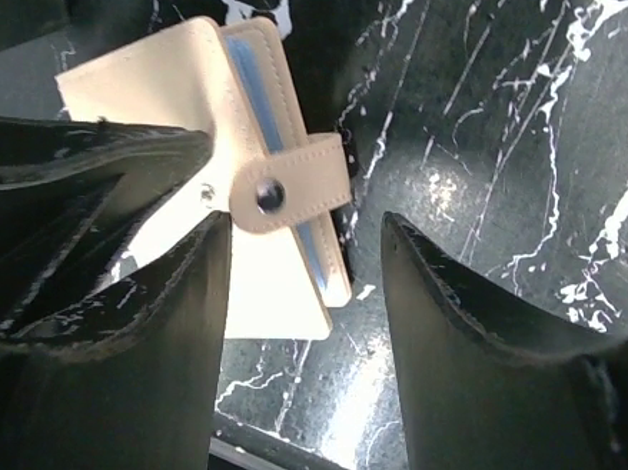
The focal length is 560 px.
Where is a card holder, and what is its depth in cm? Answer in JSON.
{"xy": [199, 75], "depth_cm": 15.5}
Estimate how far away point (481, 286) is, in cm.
9.3
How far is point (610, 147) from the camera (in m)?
0.16
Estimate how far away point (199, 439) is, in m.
0.10
